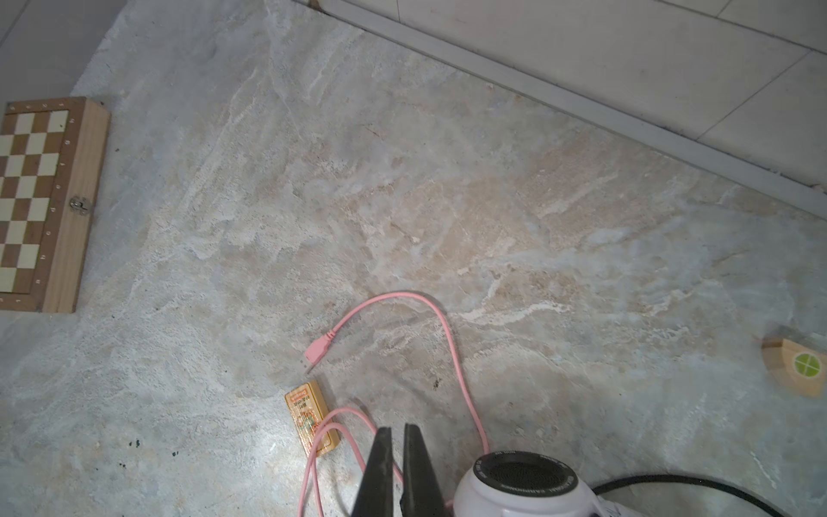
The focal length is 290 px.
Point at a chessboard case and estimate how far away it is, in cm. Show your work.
Location: (53, 132)
Endpoints: (54, 99), (54, 312)
Span in pixels = 312 − 99 = 213 px
Physical span ≈ 24.1 cm
Depth = focal length × physical span ÷ span in pixels = 290 × 24.1 ÷ 213 = 32.8 cm
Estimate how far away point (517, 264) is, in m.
0.268
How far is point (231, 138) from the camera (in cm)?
33.9
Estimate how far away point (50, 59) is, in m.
0.406
